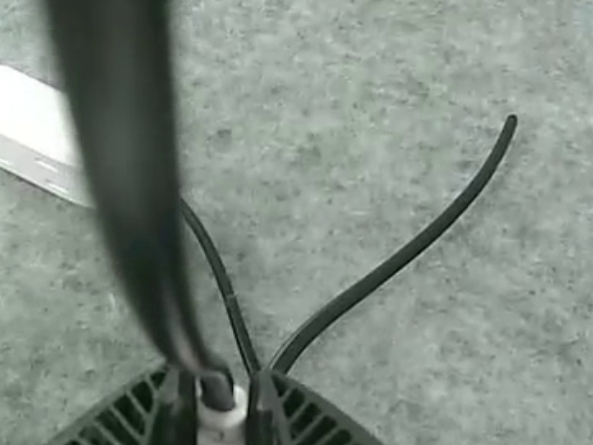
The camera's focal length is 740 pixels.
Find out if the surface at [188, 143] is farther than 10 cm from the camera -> Yes.
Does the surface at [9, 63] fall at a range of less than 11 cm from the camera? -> No.
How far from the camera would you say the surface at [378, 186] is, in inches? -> The surface at [378, 186] sits about 9.3 in away.
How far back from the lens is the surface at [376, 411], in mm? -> The surface at [376, 411] sits about 194 mm away.
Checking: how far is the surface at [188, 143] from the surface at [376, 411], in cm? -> ~11.0 cm
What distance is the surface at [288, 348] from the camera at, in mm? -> Close to 203 mm.
